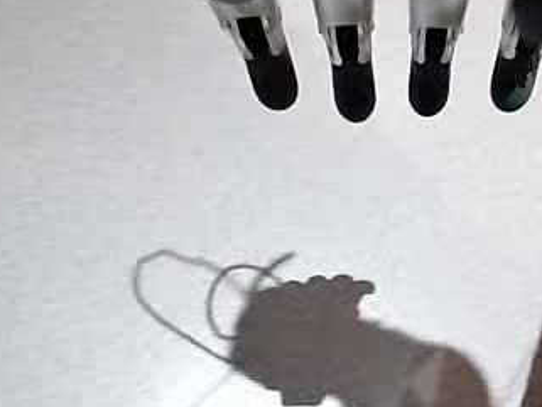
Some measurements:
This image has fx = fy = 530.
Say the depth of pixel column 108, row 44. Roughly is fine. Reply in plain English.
The range from the camera to pixel column 108, row 44 is 66 centimetres.

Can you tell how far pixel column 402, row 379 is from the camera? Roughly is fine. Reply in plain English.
Pixel column 402, row 379 appears at a camera distance of 52 centimetres.

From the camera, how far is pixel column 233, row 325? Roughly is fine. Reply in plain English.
From the lens, pixel column 233, row 325 is about 55 centimetres away.

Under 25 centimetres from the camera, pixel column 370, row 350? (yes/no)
no

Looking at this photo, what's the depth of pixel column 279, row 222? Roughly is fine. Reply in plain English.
The estimated depth of pixel column 279, row 222 from the camera is 58 centimetres.

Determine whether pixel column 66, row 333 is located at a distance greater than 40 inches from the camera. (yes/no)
no

